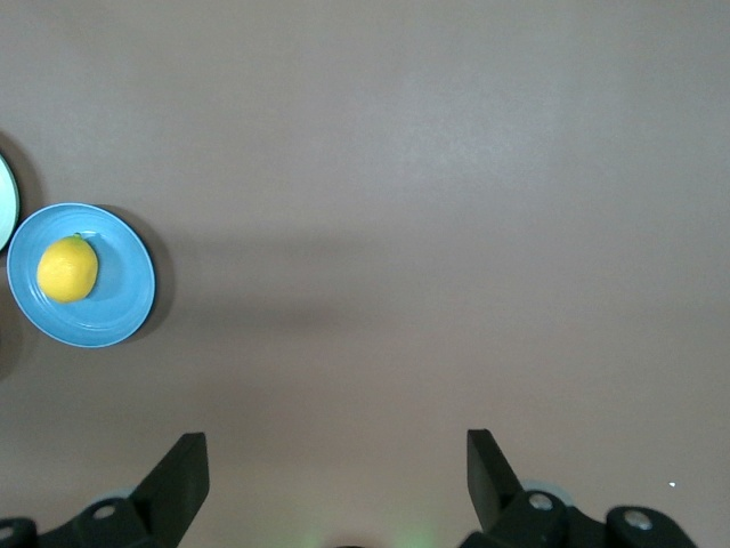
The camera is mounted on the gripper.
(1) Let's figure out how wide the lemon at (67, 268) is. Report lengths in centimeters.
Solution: 8
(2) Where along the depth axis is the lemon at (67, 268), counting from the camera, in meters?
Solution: 0.54
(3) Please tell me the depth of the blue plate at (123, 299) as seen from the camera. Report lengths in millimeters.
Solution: 599
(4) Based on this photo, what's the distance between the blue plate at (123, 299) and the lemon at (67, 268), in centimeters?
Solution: 8
